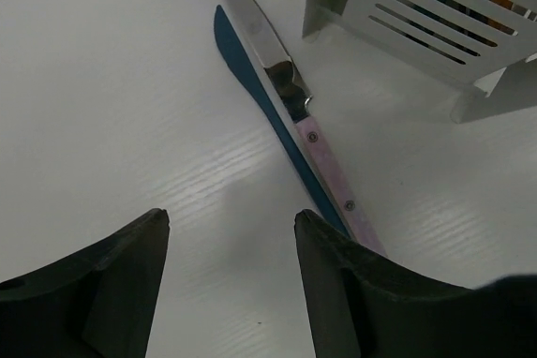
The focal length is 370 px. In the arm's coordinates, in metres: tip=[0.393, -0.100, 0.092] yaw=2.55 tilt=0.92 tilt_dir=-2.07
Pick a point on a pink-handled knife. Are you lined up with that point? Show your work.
Pink-handled knife: at (276, 63)
Where the gripper would land if it went straight down: (249, 203)
Offset right in the image ≈ 0.018 m
Offset up in the image ≈ 0.086 m
Image right, in the arm's axes = (cos(yaw), sin(yaw)) = (cos(2.55), sin(2.55)) = (-0.830, 0.558)
Image up, in the arm's axes = (-sin(yaw), cos(yaw)) = (-0.558, -0.830)
Move = offset right × image right + offset up × image up = 0.018 × (-0.830, 0.558) + 0.086 × (-0.558, -0.830) = (-0.063, -0.061) m
Target = tip + move = (0.393, -0.100) + (-0.063, -0.061) = (0.330, -0.161) m
Length of the move = √((-0.063)² + (-0.061)²) = 0.088 m
Lined up (within 0.02 m)? 0.088 ≥ 0.02, so no
